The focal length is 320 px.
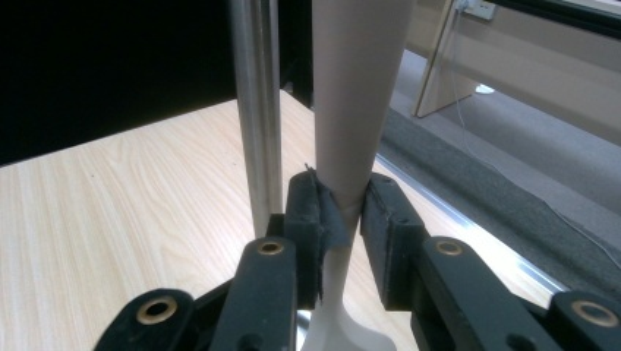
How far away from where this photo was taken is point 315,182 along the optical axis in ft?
0.312

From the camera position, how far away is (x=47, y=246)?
1.304 ft

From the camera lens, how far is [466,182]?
1615 millimetres

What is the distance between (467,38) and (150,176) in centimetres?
165.6

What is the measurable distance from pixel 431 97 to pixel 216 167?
5.685 ft

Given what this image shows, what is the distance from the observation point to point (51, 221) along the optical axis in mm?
424

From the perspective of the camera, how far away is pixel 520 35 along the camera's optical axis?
140.9 centimetres

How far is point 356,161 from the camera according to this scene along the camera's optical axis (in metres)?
0.086

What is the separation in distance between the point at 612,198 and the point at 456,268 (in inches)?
83.71

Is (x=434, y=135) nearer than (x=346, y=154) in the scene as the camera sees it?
No

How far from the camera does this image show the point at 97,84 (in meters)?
0.565

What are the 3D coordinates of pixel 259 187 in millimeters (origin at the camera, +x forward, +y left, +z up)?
(161, 25, -6)

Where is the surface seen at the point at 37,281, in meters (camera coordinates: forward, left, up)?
(0.364, 0.314, -0.123)

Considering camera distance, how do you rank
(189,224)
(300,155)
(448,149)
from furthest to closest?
1. (448,149)
2. (300,155)
3. (189,224)

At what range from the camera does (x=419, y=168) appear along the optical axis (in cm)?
167.6

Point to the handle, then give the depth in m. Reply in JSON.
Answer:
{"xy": [355, 110], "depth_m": 0.075}

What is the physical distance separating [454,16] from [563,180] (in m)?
1.026

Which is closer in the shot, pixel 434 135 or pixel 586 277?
pixel 586 277
